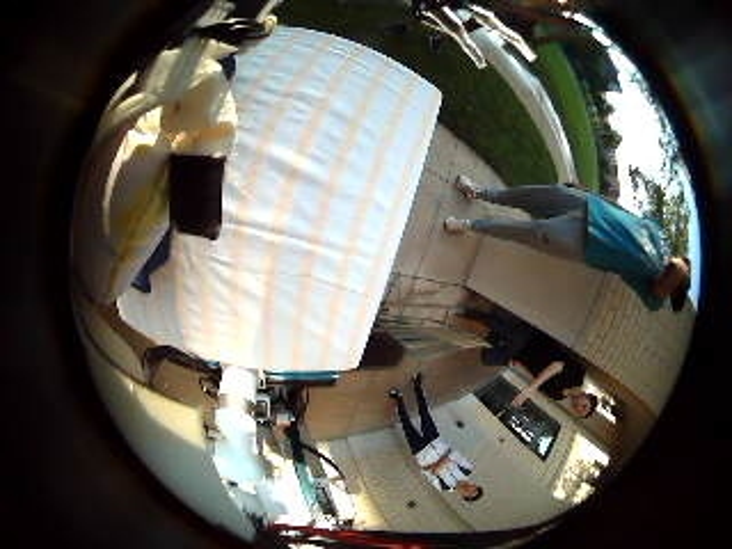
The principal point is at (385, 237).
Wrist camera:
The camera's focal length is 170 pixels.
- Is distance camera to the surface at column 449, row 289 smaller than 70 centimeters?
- No
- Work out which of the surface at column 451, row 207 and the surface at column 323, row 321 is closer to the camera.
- The surface at column 323, row 321
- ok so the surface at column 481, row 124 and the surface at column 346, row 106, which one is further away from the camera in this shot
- The surface at column 481, row 124
